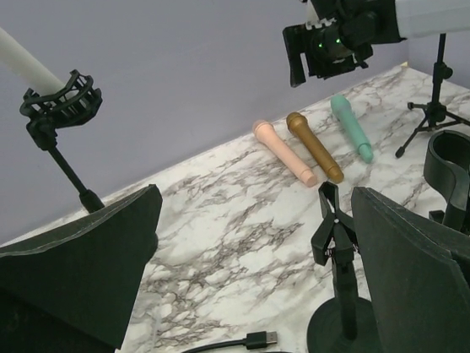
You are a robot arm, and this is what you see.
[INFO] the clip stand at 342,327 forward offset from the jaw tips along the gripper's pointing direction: 0.011 metres
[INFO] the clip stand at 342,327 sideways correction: 0.090 metres right
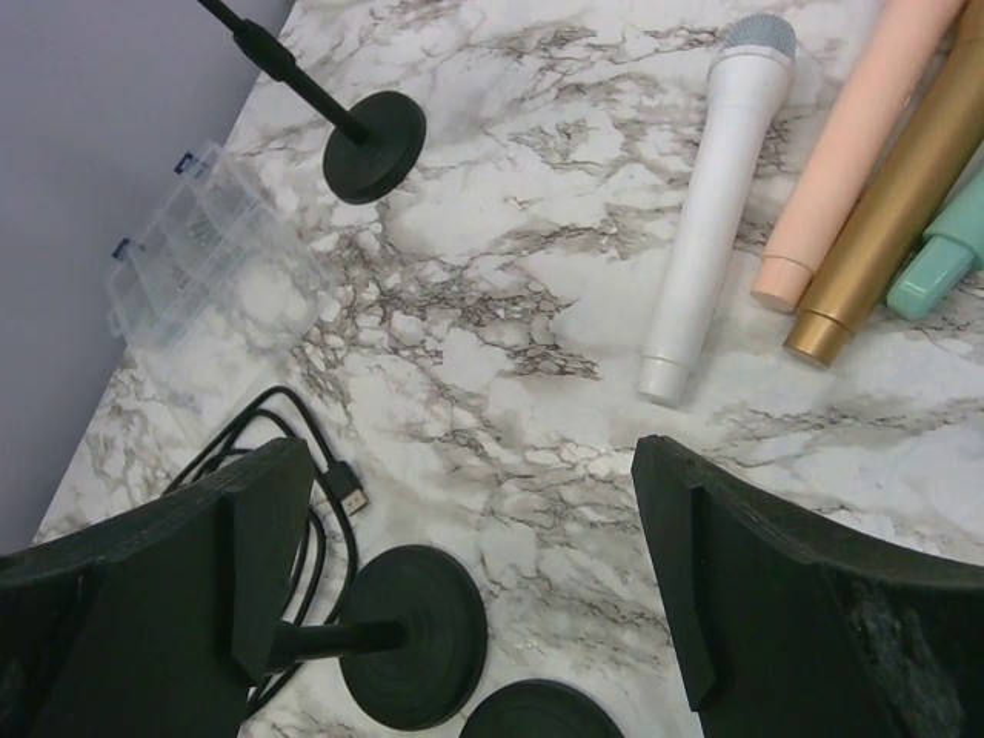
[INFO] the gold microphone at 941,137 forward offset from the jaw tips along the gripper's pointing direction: 0.191 metres
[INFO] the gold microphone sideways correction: 0.224 metres right
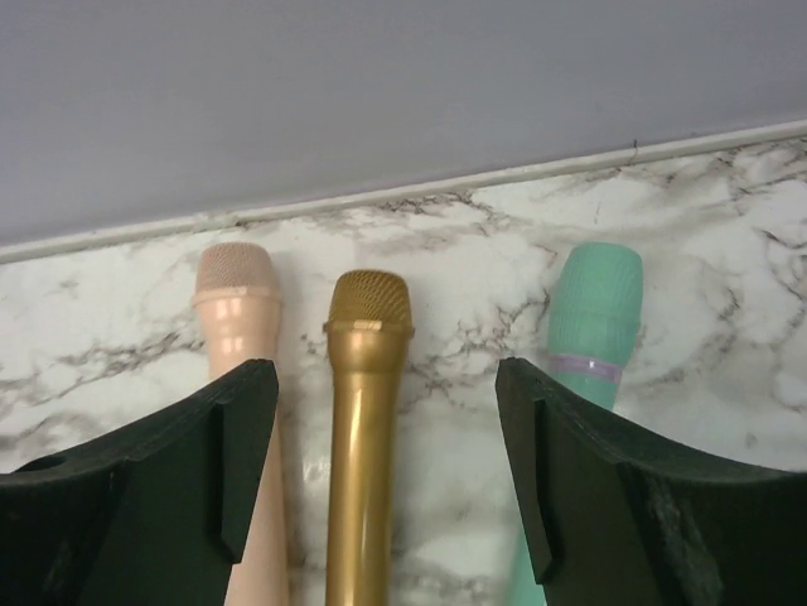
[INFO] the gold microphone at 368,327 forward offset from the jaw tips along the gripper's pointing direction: 0.074 metres
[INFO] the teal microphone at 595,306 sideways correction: 0.101 metres right
